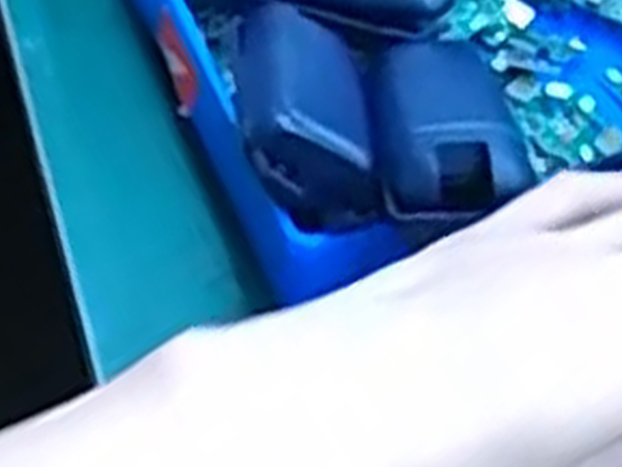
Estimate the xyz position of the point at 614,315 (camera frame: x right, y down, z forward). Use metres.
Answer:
(0.071, 0.019, 0.342)

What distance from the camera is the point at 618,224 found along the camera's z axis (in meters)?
0.362

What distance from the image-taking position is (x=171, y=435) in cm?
31.6

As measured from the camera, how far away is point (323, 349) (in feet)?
1.090

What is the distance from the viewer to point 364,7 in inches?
20.80

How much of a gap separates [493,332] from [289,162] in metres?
0.115

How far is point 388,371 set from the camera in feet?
1.082

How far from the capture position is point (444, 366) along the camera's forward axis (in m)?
0.331

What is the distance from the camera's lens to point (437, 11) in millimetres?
525

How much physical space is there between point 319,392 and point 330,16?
0.762ft

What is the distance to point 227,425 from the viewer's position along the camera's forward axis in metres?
0.320

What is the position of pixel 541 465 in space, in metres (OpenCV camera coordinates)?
(0.052, 0.052, 0.327)

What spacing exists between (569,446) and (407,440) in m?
0.038

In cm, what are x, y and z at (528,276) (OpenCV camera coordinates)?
(5.1, 1.0, 34.8)

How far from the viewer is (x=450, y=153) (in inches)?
16.97

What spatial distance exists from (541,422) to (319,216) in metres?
0.131
